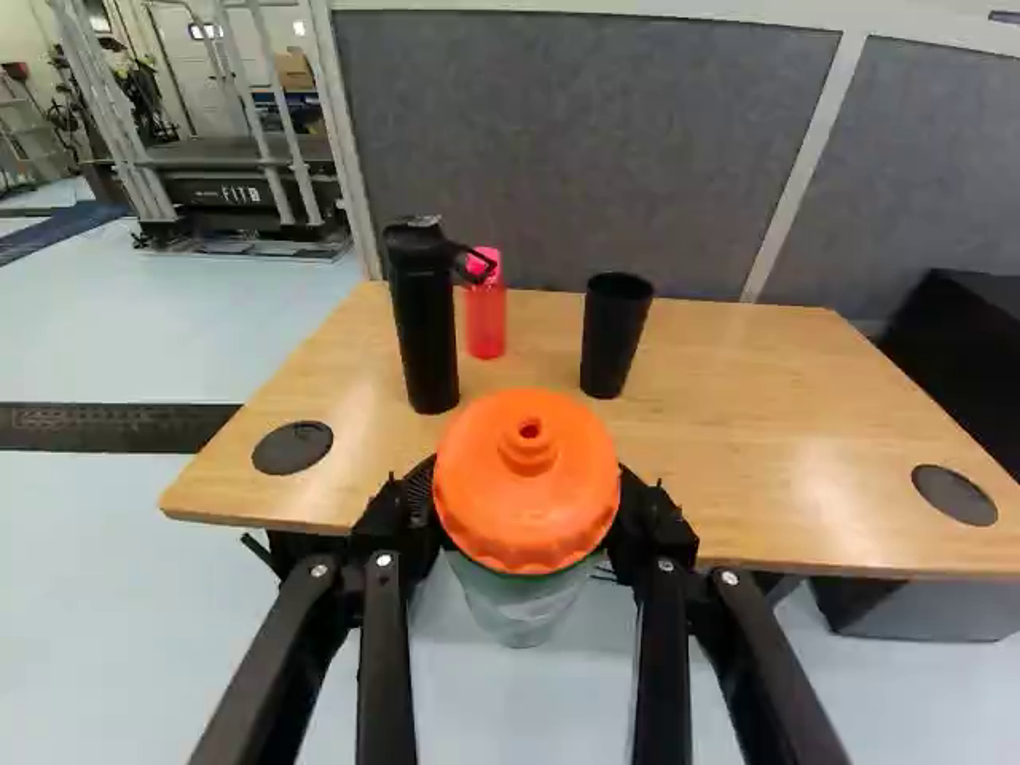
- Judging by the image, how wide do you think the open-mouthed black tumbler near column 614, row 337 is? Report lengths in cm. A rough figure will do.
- My estimate is 8 centimeters.
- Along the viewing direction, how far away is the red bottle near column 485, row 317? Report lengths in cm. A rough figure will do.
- Its depth is about 61 centimeters.
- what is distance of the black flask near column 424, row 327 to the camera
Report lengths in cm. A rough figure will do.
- Approximately 45 centimeters.
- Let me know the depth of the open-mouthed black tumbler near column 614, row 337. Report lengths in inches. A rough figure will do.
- 20 inches from the camera.
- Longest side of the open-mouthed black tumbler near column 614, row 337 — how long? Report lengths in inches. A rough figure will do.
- Estimated 7 inches.
